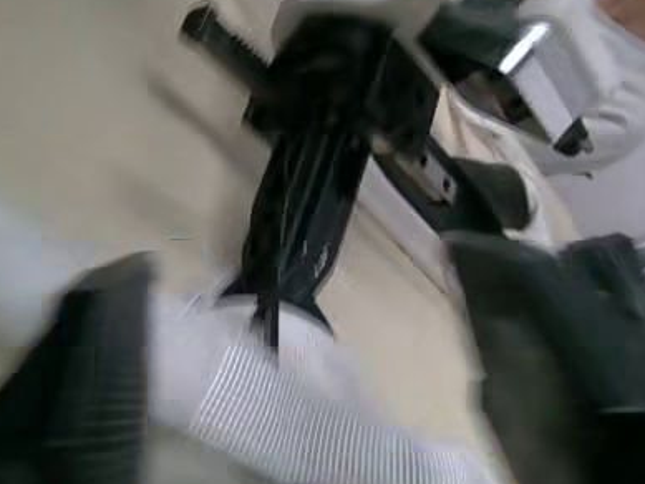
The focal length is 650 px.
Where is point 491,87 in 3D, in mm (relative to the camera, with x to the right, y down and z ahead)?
(46, -43, 181)

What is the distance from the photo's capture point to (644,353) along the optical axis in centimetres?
7.7

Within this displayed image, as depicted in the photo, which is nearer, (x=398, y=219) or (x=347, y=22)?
(x=347, y=22)

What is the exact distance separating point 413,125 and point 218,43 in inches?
2.73

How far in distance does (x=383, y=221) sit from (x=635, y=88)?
751 millimetres

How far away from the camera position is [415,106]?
8.51 inches

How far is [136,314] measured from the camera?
3.41 inches

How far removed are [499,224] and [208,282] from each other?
0.265 metres

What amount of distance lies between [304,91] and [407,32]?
3.9 centimetres

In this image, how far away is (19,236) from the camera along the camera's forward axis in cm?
16.0

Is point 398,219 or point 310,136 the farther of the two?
point 398,219

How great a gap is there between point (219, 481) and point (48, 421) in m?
0.130

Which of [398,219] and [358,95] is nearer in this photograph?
[358,95]

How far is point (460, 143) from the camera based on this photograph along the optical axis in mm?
558

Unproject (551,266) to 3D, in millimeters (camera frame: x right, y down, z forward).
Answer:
(30, 3, 88)

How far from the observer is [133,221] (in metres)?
0.199

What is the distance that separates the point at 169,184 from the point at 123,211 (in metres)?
0.027

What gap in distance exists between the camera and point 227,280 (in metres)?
0.219

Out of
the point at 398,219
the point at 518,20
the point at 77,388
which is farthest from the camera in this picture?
the point at 398,219

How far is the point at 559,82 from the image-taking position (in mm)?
177

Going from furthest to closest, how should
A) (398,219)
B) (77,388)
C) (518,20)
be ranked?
(398,219) → (518,20) → (77,388)

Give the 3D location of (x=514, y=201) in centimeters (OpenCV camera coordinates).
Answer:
(12.4, -2.7, 43.7)

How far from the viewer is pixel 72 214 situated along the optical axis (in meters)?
0.178
